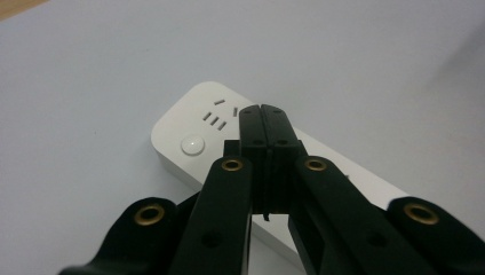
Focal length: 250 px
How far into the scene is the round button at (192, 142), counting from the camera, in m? approximately 0.160 m
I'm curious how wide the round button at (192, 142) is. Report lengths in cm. approximately 1.5 cm
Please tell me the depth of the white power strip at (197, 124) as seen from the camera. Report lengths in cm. approximately 16.8 cm
